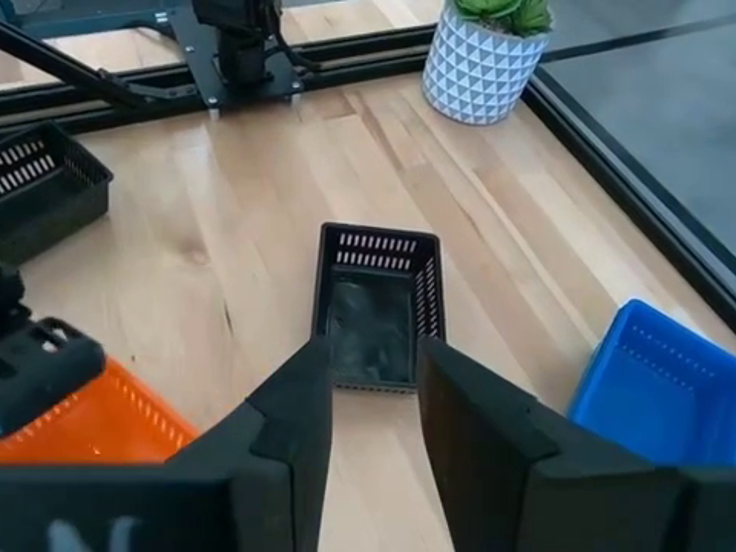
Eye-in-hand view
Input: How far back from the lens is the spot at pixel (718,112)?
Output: 8 ft.
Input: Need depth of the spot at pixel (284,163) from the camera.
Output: 2 ft.
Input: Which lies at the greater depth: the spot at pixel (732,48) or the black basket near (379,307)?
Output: The spot at pixel (732,48).
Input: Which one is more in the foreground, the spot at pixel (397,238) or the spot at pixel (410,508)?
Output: The spot at pixel (410,508).
